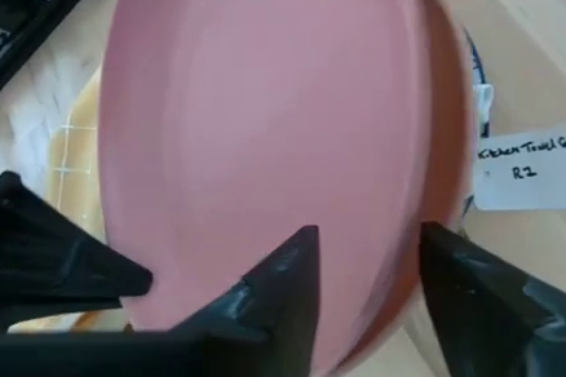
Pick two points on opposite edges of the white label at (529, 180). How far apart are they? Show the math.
Actual size ≈ 3.7 cm
Edges: (529, 131), (529, 209)
Size in pixels = 209 − 131 = 78 px
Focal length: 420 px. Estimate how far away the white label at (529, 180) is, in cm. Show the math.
Distance = focal length × actual size ÷ size in pixels = 420 × 3.7 ÷ 78 = 19.9 cm
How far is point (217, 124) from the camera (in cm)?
19.6
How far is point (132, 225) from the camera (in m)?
0.22
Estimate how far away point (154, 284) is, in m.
0.20
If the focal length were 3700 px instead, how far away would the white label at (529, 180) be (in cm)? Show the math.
Distance = focal length × actual size ÷ size in pixels = 3700 × 3.7 ÷ 78 = 175.5 cm
